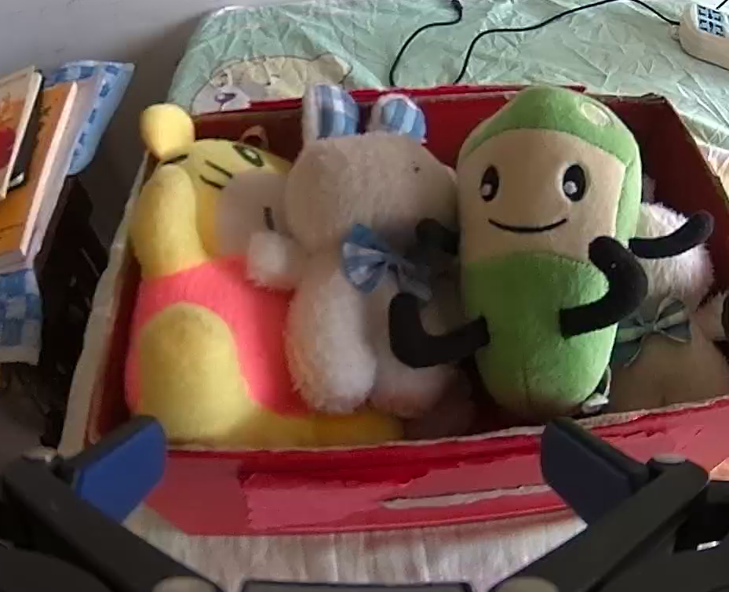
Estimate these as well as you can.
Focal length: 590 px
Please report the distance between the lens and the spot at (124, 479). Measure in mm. 110mm
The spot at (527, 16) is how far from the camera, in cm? 58cm
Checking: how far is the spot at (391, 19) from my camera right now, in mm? 585mm
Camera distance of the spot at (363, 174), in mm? 216mm
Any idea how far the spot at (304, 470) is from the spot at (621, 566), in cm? 14cm
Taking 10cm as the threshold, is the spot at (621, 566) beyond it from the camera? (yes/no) No
